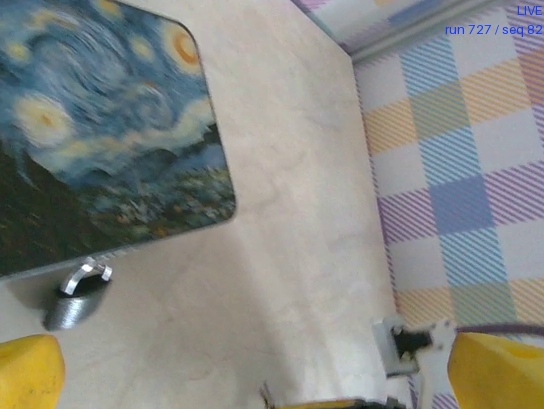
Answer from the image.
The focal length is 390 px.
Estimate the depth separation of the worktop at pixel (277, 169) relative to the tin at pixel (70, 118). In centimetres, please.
Around 27.8 cm.

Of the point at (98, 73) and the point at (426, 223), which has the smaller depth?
The point at (98, 73).

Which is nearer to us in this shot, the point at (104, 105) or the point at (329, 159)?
The point at (104, 105).

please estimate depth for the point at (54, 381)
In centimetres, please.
Around 8.8 cm.

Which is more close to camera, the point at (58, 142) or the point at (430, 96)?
The point at (58, 142).

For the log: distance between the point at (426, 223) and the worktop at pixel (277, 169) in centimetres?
Around 38.4 cm.

